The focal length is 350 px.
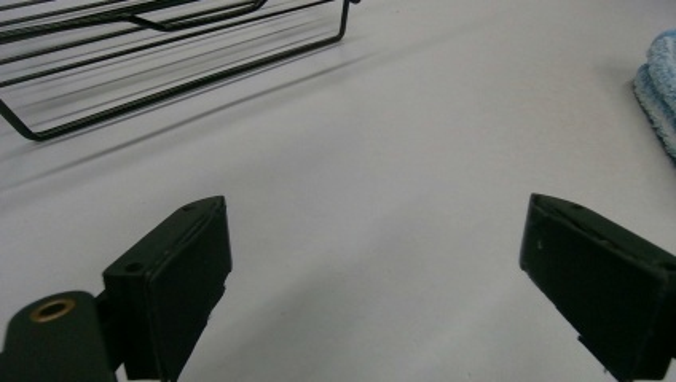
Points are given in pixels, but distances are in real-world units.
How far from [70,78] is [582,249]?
25.7cm

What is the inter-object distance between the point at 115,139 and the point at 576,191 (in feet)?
0.789

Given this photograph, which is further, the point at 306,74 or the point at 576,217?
the point at 306,74

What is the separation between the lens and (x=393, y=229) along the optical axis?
0.157 m

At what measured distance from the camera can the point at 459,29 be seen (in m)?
0.275

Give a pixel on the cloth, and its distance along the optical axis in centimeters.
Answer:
(657,88), 21.7 centimeters

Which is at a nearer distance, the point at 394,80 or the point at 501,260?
the point at 501,260

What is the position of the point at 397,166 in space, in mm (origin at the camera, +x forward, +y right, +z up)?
(180, 32, 13)

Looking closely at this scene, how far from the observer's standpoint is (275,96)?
0.678 feet

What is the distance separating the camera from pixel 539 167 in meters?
0.188

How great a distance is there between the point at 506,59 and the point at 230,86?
0.197 metres

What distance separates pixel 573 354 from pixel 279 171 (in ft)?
0.473

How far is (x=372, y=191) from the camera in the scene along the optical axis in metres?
0.169

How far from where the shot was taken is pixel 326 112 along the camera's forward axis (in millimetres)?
202

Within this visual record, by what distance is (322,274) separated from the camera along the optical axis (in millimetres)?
141

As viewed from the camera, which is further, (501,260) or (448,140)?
(448,140)

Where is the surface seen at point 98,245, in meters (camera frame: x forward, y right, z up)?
(0.141, -0.098, -0.023)

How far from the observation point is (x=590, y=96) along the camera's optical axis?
0.766 ft
